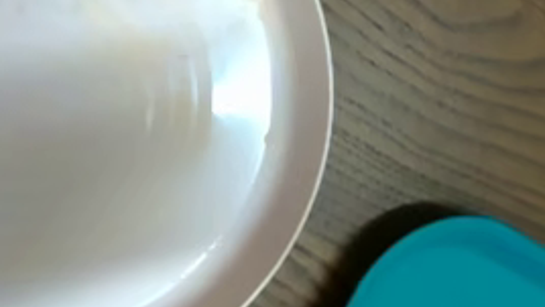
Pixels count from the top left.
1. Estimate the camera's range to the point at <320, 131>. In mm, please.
I'd say 225 mm.
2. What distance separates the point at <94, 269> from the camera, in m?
Depth: 0.232 m.
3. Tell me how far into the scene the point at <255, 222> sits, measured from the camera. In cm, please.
Roughly 23.4 cm from the viewpoint.
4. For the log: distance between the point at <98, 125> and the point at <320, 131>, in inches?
2.9 in or so.
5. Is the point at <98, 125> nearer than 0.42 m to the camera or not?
Yes
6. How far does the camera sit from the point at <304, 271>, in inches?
The point at <304, 271> sits about 10.1 in away.
